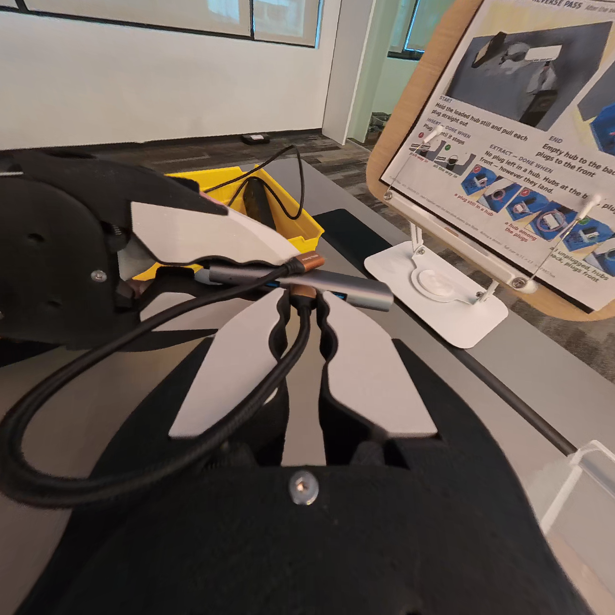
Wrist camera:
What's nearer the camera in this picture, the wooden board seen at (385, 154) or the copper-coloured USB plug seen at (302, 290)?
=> The copper-coloured USB plug.
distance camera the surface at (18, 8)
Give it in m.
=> 1.531 meters.
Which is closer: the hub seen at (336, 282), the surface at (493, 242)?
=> The hub seen at (336, 282).
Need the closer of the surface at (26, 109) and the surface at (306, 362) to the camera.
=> The surface at (306, 362).
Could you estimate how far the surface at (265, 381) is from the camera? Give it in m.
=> 0.077 meters.
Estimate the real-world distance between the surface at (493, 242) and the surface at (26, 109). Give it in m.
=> 2.890 meters.
